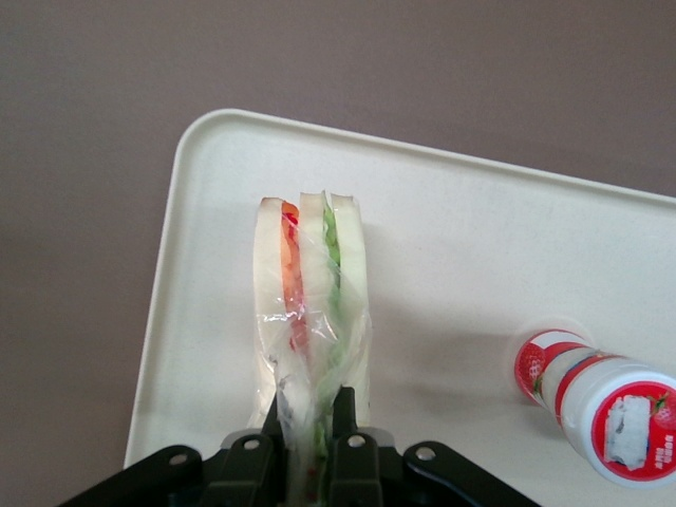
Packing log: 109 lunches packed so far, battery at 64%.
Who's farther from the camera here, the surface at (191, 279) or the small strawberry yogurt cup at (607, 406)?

surface at (191, 279)

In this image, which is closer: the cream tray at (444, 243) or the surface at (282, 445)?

surface at (282, 445)

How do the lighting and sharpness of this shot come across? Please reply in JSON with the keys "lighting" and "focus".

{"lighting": "soft and somewhat dim", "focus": "slightly soft"}

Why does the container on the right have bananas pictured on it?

Those are strawberries, not bananas.

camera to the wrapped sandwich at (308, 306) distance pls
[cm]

16.6

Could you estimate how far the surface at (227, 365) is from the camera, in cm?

26.6

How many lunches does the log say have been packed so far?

The log says 109 lunches have been packed so far.

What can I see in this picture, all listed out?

There is a wrapped sandwich, a white and red container with strawberry pictures, a pale tray, a brownish surface and a black gripper.

